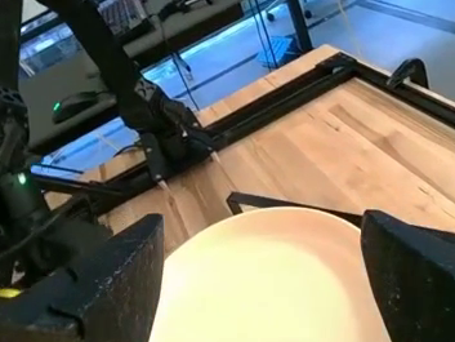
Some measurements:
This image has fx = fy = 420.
<question>wrist camera vertical offset from the gripper axis to the cream plate located at (269, 300)
[meters]</question>
<answer>down by 0.140m</answer>
<question>Measured only along the gripper's pointing direction, how far away from the fingertips is the cream plate located at (269, 300), in meters?</question>
<answer>0.144m</answer>
<question>The cream plate located at (269, 300), left or right of the fingertips, and how much, in meters?</question>
<answer>right by 0.020m</answer>
